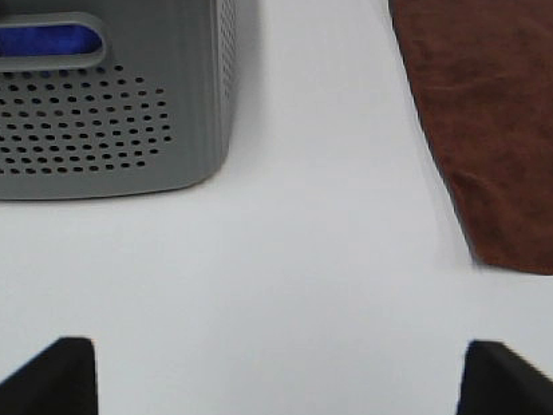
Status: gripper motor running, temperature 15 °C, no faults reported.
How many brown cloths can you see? There is one brown cloth.
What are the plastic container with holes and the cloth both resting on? The white surface
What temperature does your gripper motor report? My gripper motor reports a temperature of 15 °C.
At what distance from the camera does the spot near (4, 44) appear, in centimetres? approximately 39.3 cm
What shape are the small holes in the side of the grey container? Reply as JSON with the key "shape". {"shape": "round"}
